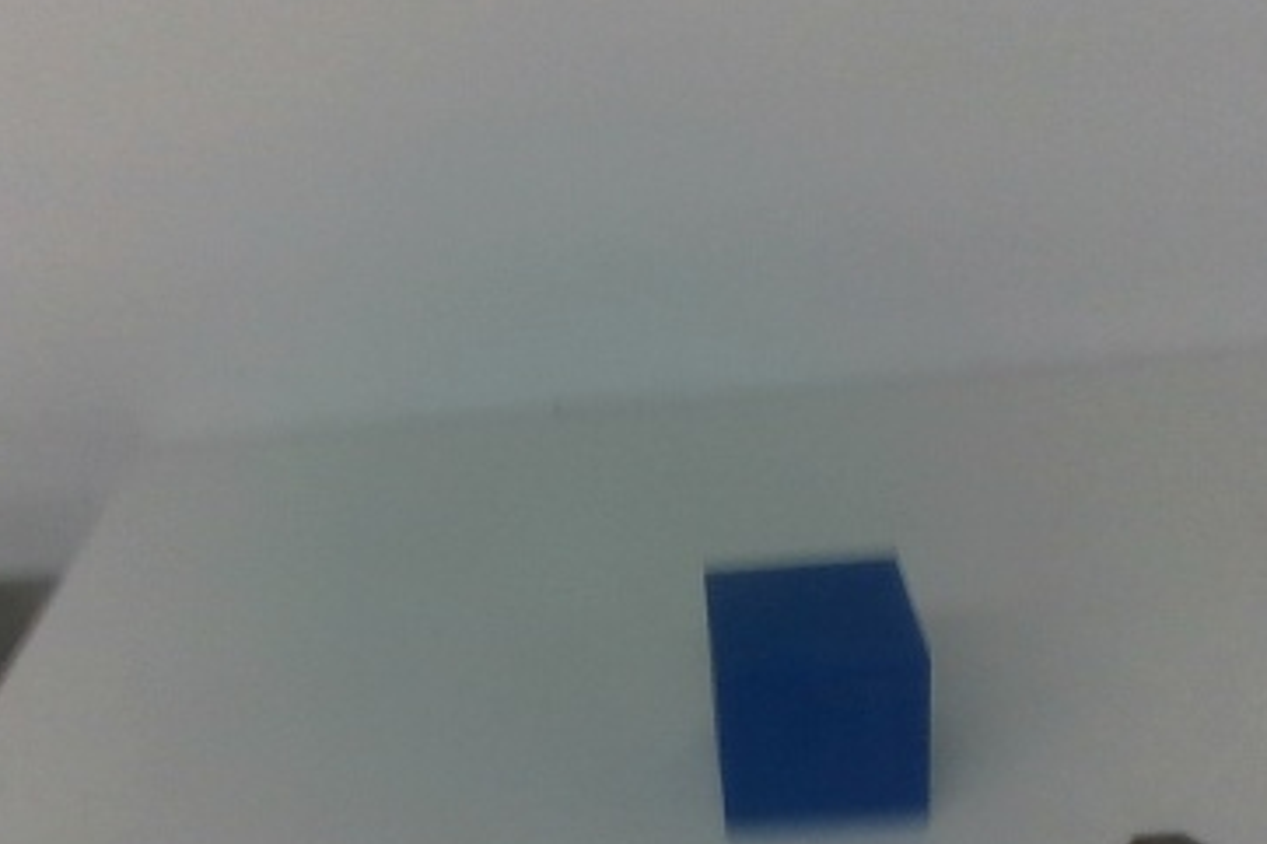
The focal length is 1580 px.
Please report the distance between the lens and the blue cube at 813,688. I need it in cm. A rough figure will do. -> 37 cm
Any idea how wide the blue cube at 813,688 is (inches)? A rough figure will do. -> 2 in
